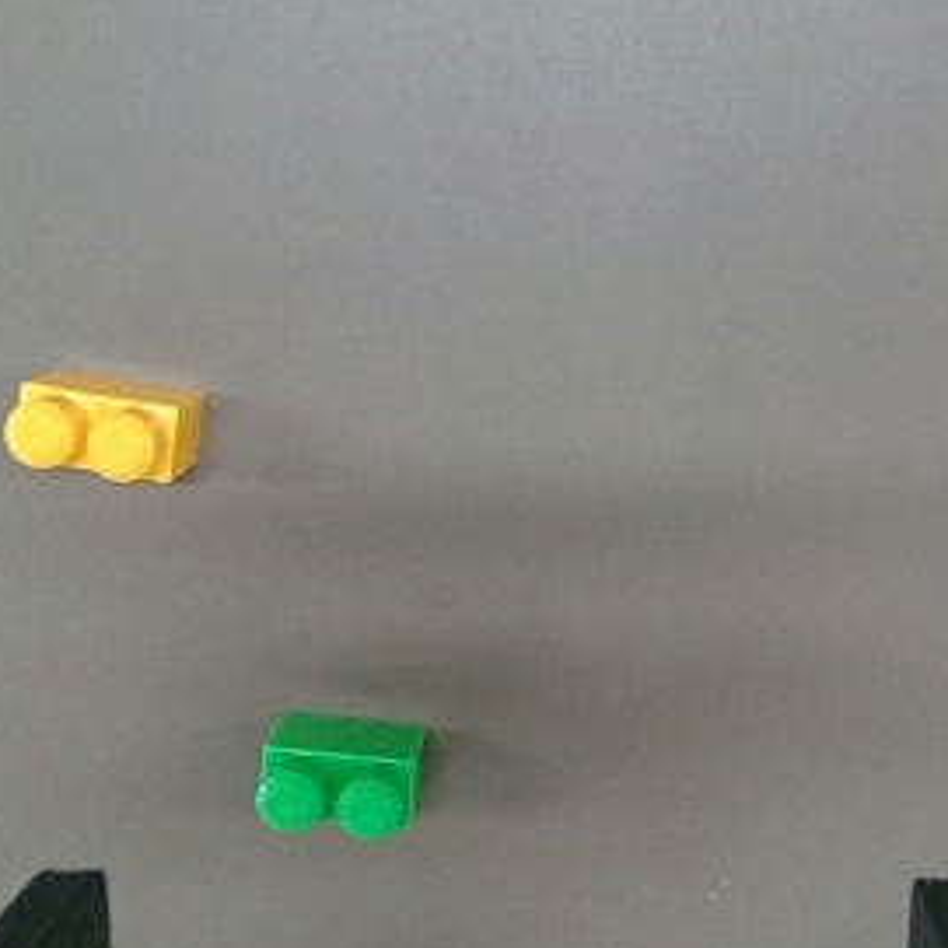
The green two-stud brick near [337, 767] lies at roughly 21.5 in from the camera.
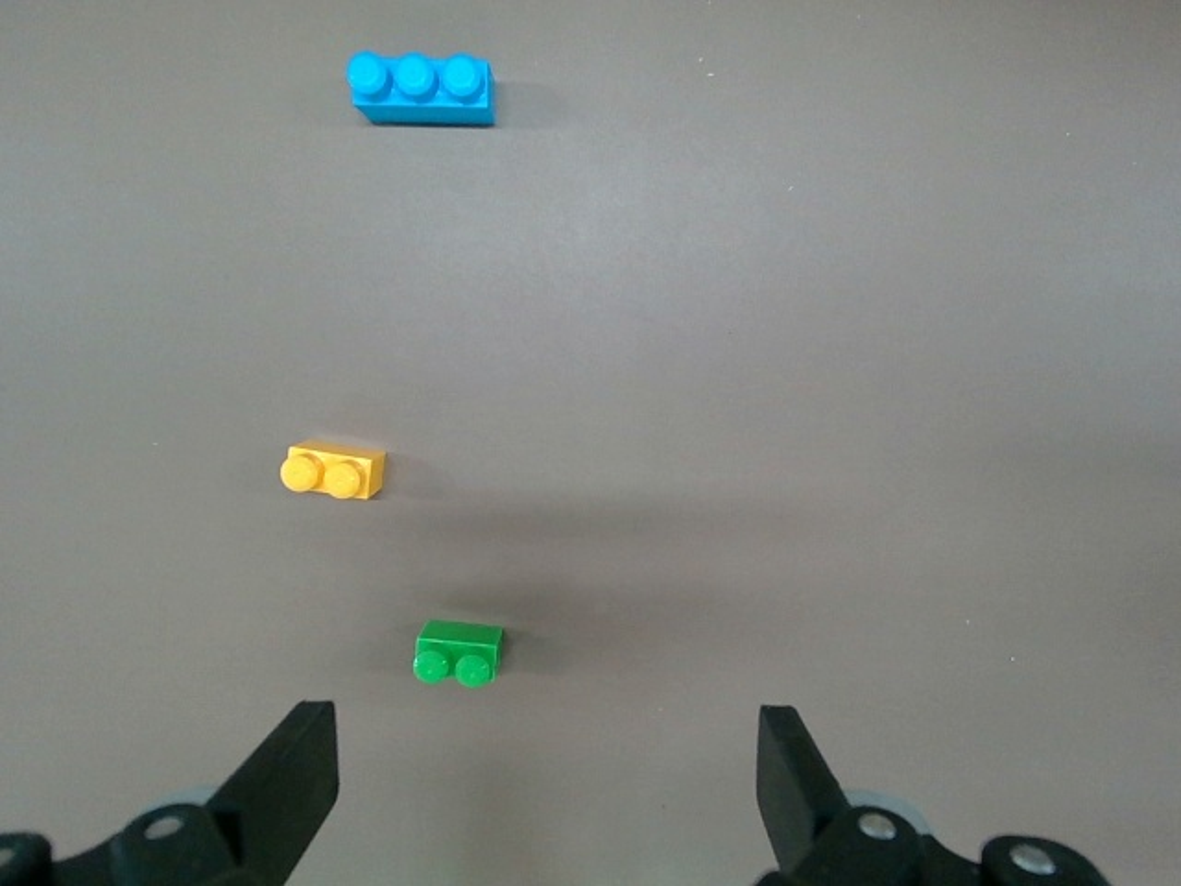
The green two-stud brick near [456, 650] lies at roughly 21.6 in from the camera.
